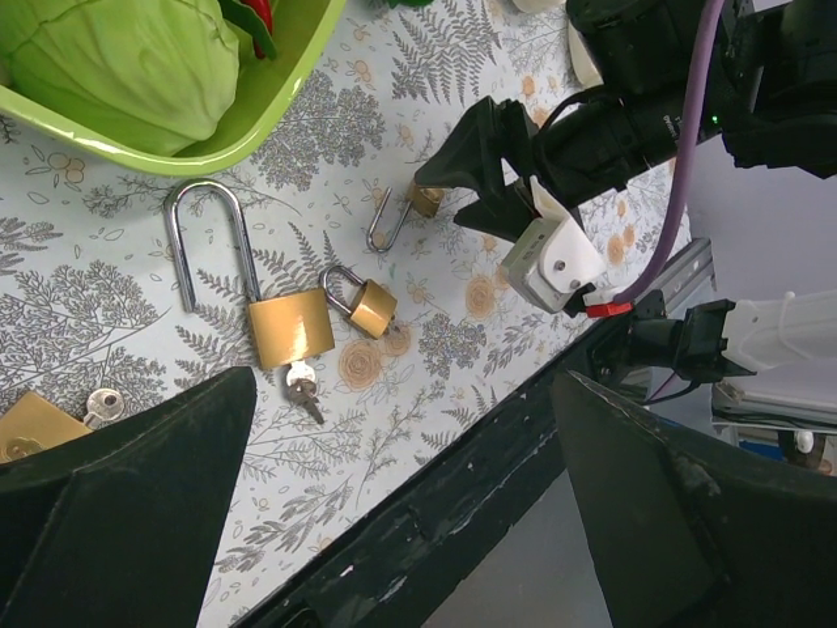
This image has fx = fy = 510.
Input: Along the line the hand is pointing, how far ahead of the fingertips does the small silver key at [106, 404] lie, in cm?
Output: Looks like 6.2 centimeters.
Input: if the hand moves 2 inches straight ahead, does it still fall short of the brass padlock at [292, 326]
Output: yes
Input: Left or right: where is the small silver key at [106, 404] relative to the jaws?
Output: Looks like left.
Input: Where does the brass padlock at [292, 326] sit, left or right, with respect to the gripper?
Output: The brass padlock at [292, 326]? left.
